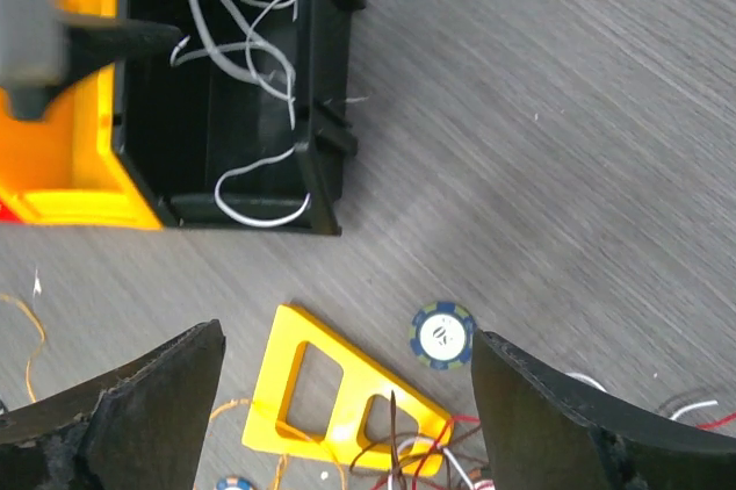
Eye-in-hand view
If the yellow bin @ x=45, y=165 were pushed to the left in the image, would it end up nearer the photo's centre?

no

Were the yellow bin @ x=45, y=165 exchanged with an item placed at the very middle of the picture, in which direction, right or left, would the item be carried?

left

